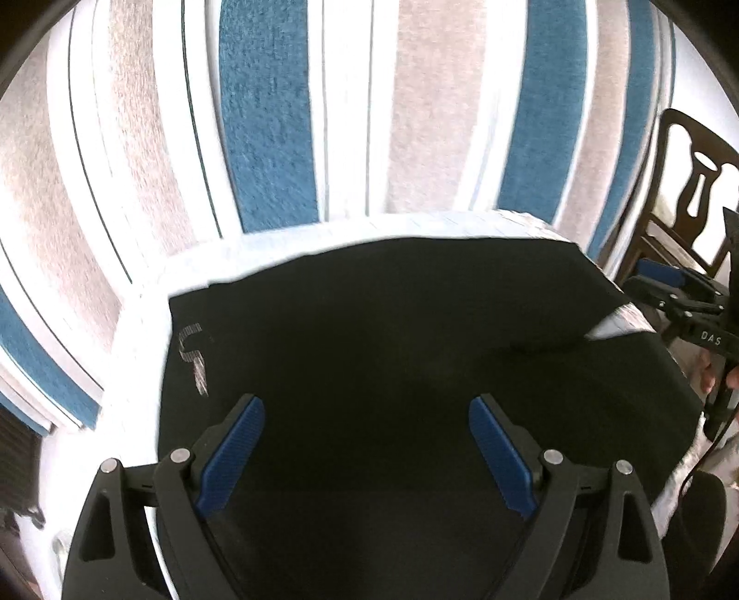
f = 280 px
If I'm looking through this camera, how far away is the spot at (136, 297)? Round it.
28 centimetres
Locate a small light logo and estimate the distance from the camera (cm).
(193, 355), 20 centimetres
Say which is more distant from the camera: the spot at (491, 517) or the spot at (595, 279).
the spot at (595, 279)
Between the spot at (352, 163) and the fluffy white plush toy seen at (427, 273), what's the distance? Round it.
no fluffy white plush toy in this image
